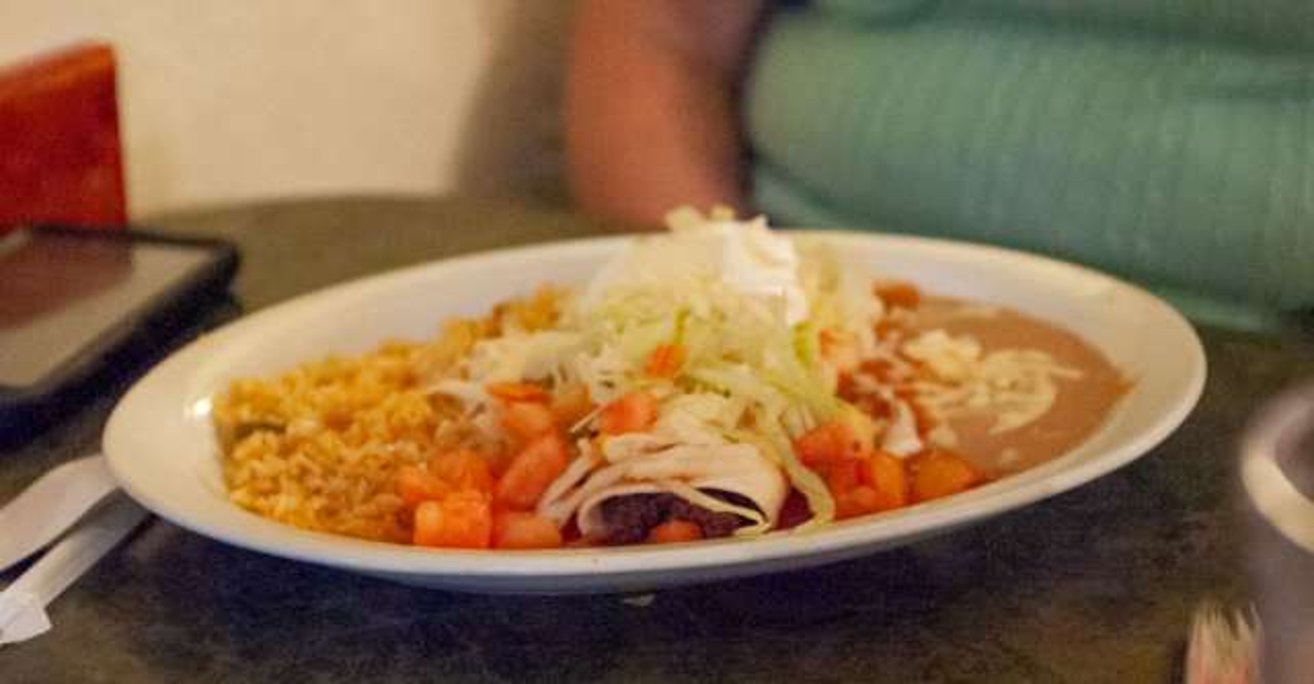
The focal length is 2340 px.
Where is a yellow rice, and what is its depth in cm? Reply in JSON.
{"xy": [350, 428], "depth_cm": 65.8}
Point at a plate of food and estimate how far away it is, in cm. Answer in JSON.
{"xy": [653, 409], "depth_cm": 62.1}
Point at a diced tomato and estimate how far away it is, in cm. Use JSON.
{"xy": [454, 520], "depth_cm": 59.1}
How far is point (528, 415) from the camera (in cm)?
63.2
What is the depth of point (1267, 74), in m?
0.785
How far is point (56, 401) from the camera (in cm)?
70.2
